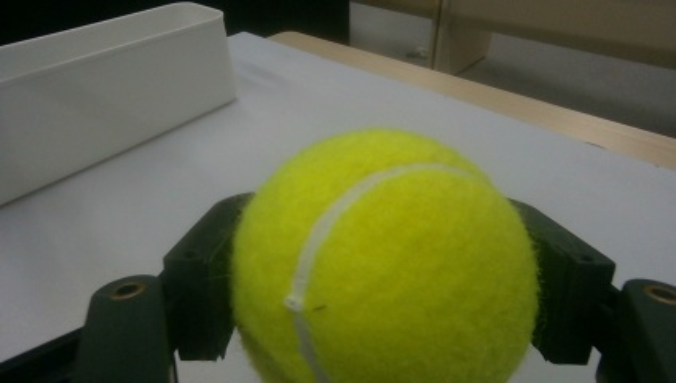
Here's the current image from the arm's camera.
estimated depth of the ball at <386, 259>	60mm.
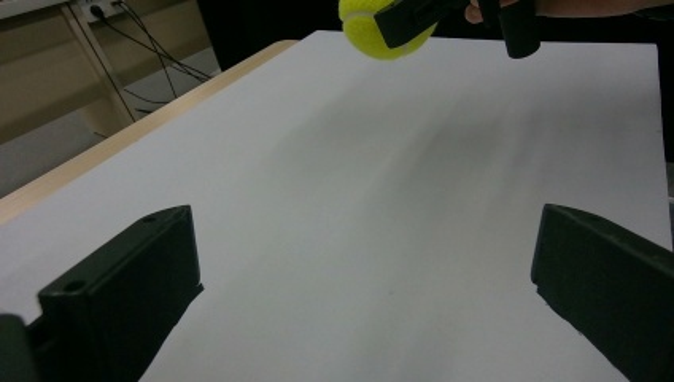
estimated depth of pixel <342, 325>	211mm.
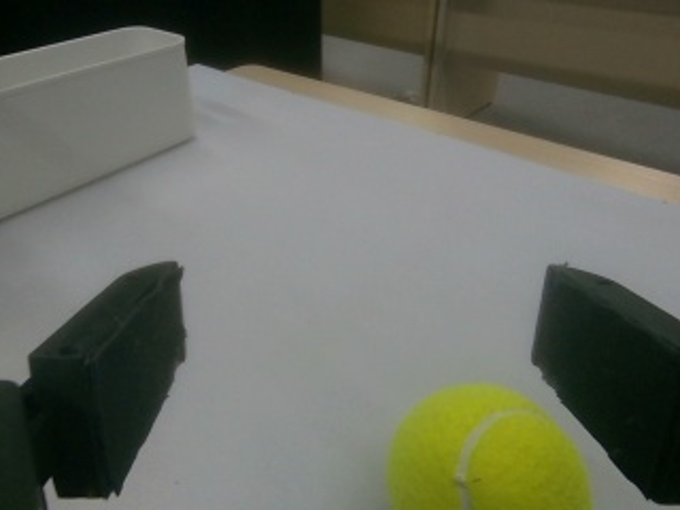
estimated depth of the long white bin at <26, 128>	338mm.
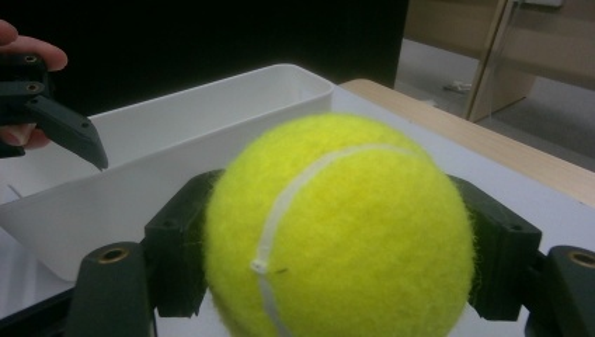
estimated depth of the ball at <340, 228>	55mm.
